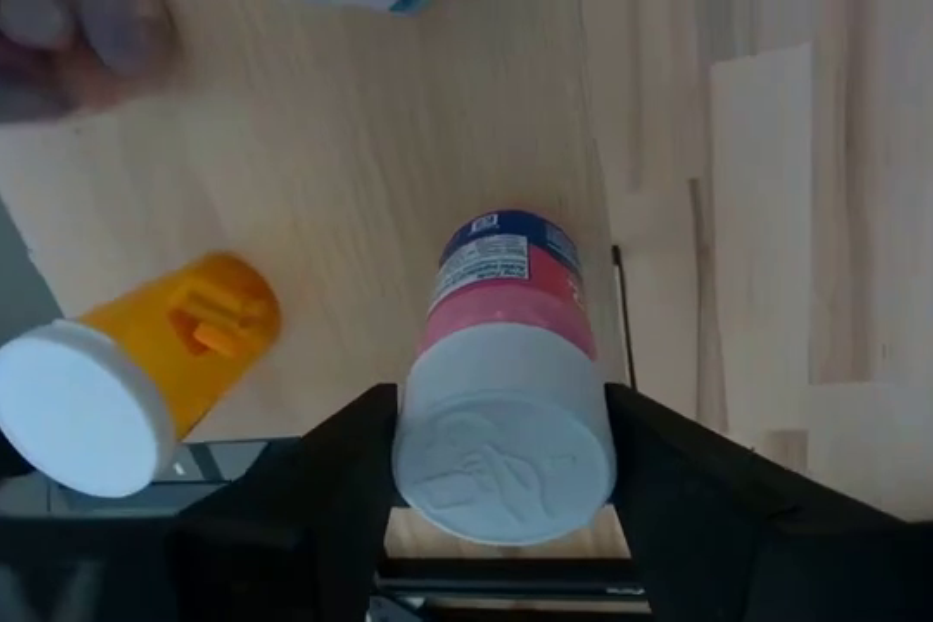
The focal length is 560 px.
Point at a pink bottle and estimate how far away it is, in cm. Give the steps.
Position in the image: (508, 329)
Endpoints: (403, 398), (595, 362)
Size in the image = sqrt((595 - 403)^2 + (398 - 362)^2) = 195 px
True size ≈ 3.5 cm
Depth = focal length * true size / size in the image = 560 * 3.5 / 195 = 10.1 cm
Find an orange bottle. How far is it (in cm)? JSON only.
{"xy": [144, 370], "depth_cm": 12.9}
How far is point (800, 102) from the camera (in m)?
0.253
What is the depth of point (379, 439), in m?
0.085
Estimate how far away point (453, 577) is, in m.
0.413
